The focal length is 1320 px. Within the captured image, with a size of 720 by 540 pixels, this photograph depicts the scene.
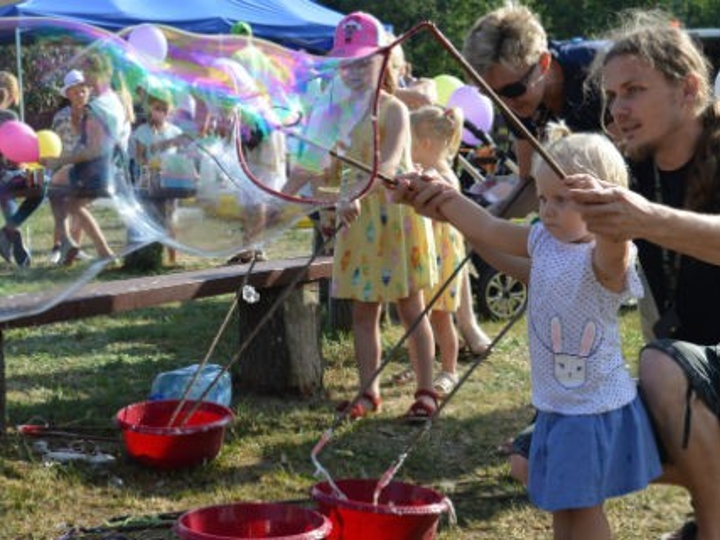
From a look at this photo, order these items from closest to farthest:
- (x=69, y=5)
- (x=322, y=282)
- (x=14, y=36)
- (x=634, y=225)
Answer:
(x=634, y=225)
(x=14, y=36)
(x=322, y=282)
(x=69, y=5)

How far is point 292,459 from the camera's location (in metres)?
4.55

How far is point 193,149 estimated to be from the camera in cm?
366

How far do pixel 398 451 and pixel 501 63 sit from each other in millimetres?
1450

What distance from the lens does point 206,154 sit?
3651 mm

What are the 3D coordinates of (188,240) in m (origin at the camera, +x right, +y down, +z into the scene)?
(-0.49, -0.08, 3.76)

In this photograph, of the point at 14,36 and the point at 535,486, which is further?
the point at 14,36

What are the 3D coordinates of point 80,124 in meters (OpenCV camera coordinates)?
(-0.76, -0.40, 3.59)

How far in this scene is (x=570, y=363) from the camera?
3.01 meters

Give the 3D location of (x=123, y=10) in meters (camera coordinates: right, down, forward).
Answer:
(-2.17, -2.38, 12.18)

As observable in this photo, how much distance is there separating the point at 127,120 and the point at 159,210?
0.94 feet

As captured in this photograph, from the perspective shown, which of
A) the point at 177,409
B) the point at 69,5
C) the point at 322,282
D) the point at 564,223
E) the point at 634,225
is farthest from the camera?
the point at 69,5

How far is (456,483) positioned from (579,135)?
1.61m

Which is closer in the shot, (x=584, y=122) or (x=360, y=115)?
(x=360, y=115)

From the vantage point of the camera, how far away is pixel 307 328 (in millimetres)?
5625

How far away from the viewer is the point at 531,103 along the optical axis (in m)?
4.18

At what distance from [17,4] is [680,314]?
1021 cm

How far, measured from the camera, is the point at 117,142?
3669mm

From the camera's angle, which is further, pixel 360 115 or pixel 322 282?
pixel 322 282

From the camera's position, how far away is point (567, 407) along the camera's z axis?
9.79ft

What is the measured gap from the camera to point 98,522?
3.88 m

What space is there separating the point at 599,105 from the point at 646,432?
1490 mm

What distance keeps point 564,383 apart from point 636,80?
0.72 meters
